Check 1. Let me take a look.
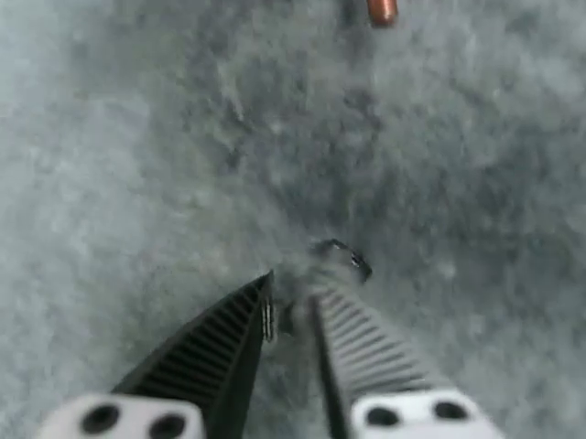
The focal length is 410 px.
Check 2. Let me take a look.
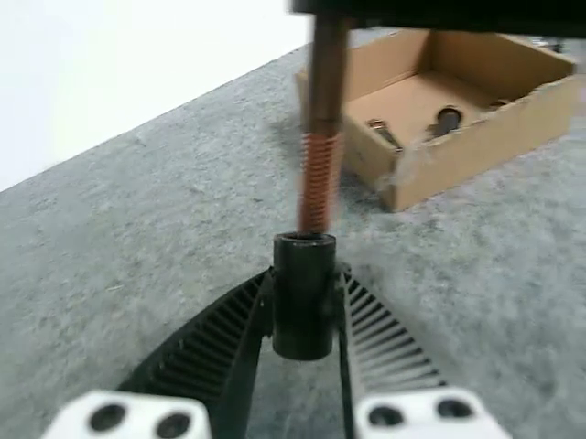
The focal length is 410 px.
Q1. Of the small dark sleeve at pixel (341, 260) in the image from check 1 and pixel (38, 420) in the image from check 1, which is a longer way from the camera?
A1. pixel (38, 420) in the image from check 1

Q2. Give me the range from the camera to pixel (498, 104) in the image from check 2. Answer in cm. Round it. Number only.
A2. 34

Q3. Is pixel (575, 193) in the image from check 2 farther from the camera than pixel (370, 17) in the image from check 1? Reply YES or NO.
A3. YES

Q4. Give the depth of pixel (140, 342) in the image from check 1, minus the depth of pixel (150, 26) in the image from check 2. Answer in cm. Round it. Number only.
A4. -24

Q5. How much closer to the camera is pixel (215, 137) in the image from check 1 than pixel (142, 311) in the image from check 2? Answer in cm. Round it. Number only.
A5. 9

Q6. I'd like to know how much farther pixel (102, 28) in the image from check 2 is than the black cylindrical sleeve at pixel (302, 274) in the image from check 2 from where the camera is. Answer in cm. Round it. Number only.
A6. 27

